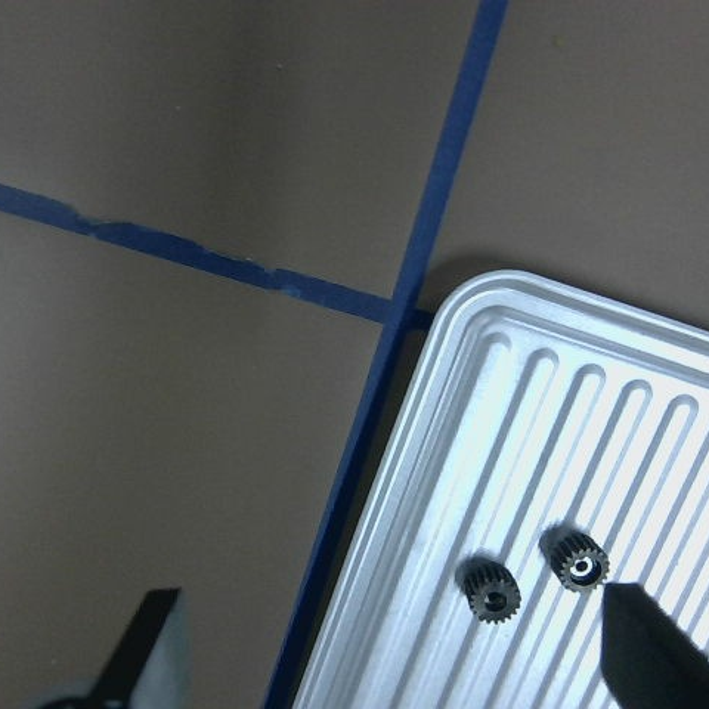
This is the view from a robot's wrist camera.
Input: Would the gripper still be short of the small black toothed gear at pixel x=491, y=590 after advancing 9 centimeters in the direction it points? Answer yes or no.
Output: yes
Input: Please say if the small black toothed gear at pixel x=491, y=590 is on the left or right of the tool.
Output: right
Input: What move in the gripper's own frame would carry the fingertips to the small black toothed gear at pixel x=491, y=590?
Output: 5.2 centimeters right, 5.5 centimeters down, 12.3 centimeters forward
